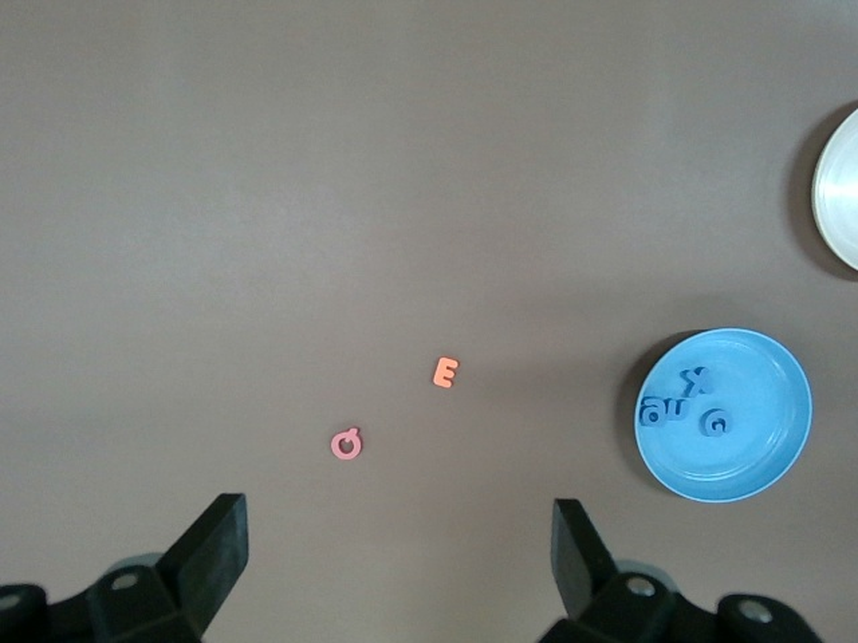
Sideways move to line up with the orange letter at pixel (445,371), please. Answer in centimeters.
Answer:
right 2.3
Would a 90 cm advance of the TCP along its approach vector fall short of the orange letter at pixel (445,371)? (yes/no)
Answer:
No
